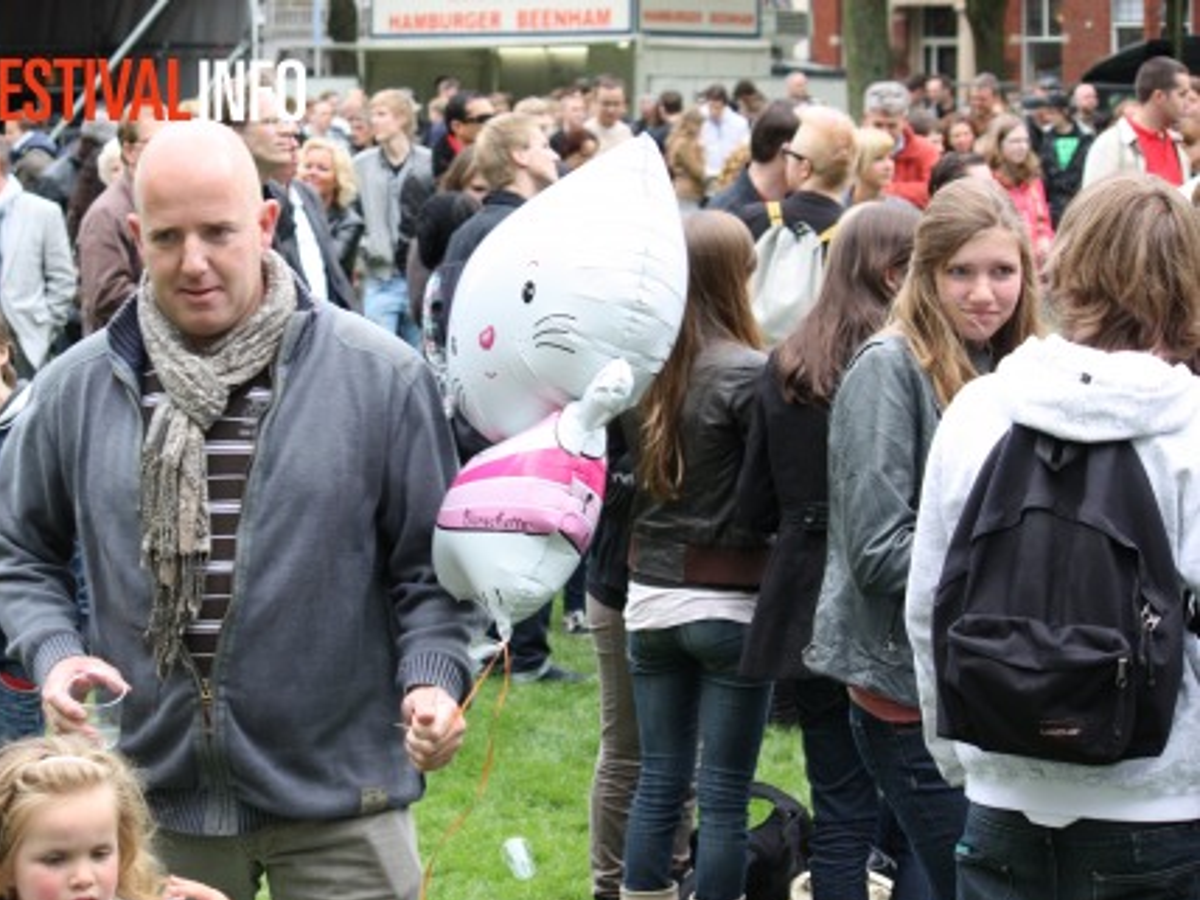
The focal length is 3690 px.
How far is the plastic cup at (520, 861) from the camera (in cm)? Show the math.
Edge pixels: (511, 836), (526, 880)
Real span ≈ 14.2 cm
Span in pixels = sqrt((526 - 511)^2 + (880 - 836)^2) = 46 px
Depth = focal length * real span / span in pixels = 3690 * 14.2 / 46 = 1139.1 cm
